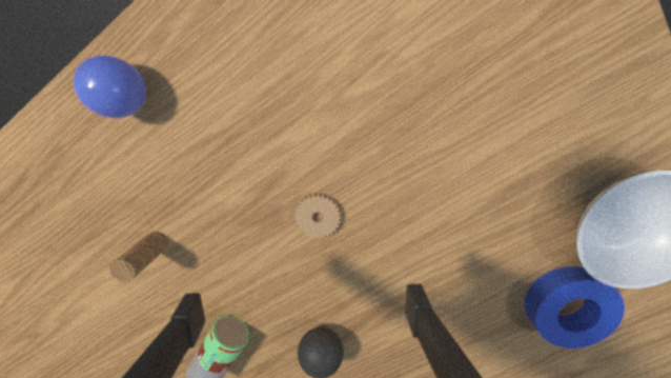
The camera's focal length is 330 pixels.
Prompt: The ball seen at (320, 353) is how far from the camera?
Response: ~26 cm

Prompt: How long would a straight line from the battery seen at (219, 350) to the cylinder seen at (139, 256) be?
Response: ~10 cm

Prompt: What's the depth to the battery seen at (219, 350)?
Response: ~27 cm

